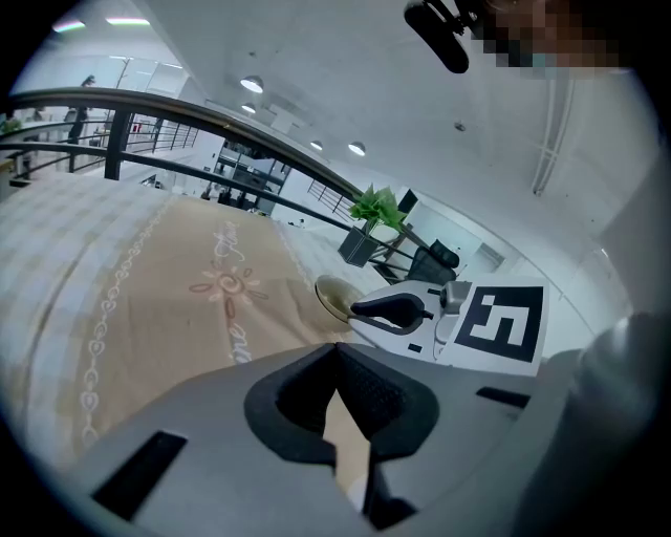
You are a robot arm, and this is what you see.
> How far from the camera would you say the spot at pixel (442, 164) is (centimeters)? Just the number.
255
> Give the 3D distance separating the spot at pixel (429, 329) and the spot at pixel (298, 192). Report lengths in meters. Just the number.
6.50
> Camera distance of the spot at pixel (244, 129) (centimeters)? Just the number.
42
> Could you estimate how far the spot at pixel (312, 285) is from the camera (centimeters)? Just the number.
34
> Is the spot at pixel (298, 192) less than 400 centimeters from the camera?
No
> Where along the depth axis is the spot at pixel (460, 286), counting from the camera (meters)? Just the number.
0.12
